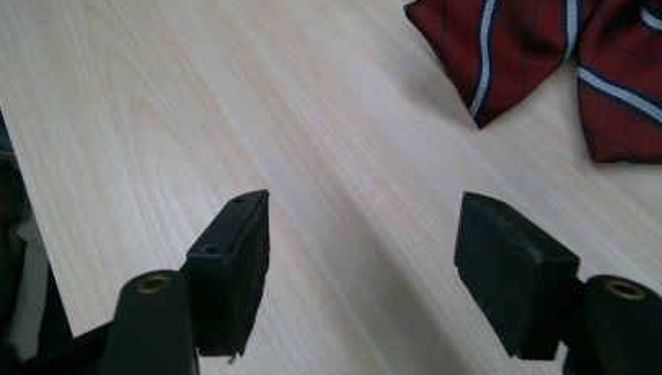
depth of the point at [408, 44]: 0.177m.
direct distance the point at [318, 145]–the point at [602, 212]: 0.120m.
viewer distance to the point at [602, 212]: 0.141m.
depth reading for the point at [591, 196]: 0.143m.
